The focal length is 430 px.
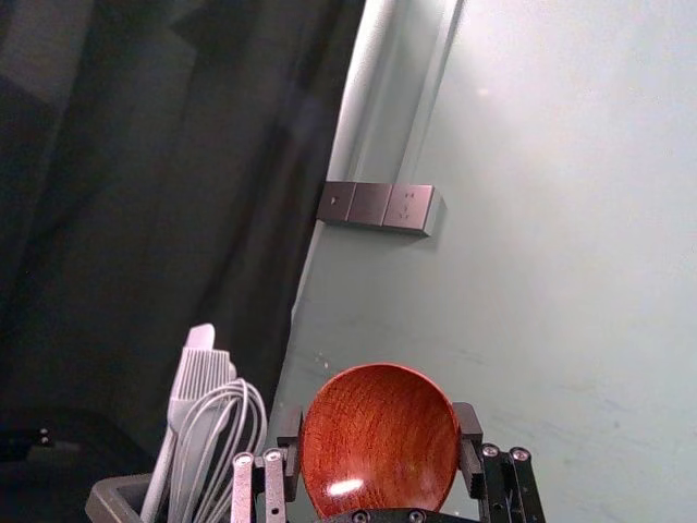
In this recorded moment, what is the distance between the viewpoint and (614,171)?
2.112ft

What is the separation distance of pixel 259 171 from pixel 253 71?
0.19 m

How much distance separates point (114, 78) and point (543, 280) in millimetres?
764

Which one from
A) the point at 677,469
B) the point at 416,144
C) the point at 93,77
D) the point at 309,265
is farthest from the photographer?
the point at 309,265

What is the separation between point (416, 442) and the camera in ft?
0.53

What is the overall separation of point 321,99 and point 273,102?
0.12m

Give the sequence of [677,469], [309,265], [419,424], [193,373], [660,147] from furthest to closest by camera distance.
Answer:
[309,265] → [660,147] → [677,469] → [193,373] → [419,424]

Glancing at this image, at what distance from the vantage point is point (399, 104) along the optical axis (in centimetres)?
90.0

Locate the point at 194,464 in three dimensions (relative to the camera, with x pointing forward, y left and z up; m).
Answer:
(0.242, 0.087, -0.115)

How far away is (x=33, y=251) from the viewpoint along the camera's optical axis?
66.7 cm

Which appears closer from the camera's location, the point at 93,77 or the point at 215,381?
the point at 215,381

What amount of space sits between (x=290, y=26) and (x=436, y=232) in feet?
1.70

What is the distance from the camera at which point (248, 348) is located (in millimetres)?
874

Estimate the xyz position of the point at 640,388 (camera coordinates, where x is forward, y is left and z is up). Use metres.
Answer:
(0.568, -0.392, -0.169)

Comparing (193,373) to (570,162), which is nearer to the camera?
(193,373)

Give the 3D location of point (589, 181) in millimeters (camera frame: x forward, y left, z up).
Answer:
(661, -375, 126)

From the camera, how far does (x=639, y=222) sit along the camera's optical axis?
24.07 inches

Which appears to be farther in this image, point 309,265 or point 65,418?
point 309,265

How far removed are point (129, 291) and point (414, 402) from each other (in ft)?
2.37

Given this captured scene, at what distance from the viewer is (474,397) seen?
2.247ft

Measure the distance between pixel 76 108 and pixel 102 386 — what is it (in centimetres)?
47.0

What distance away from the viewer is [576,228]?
25.88 inches

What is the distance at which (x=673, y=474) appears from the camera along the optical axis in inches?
20.88
